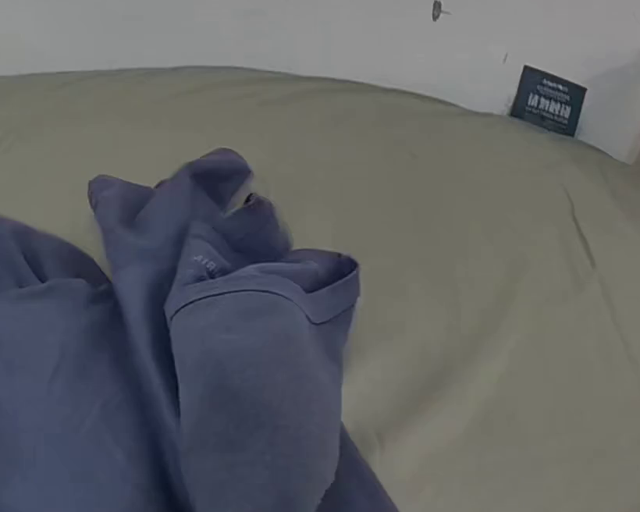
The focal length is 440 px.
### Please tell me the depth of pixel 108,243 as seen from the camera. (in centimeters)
25.6 centimeters

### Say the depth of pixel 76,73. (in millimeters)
750 millimeters

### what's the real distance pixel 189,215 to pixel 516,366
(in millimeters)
240 millimeters

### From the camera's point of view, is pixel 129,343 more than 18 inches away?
no

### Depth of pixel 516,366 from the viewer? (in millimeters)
280 millimeters

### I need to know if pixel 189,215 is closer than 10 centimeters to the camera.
no

